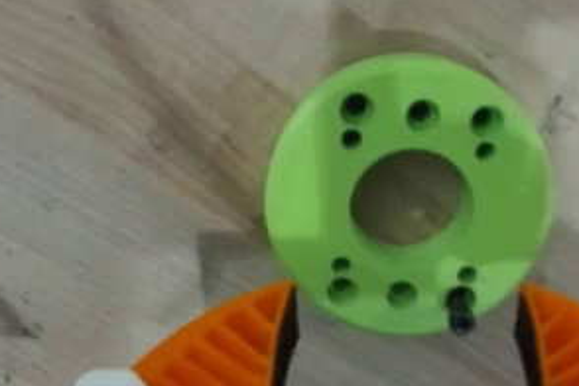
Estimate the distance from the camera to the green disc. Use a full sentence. The depth at the green disc is 20.3 centimetres.
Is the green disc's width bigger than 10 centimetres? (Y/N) N.
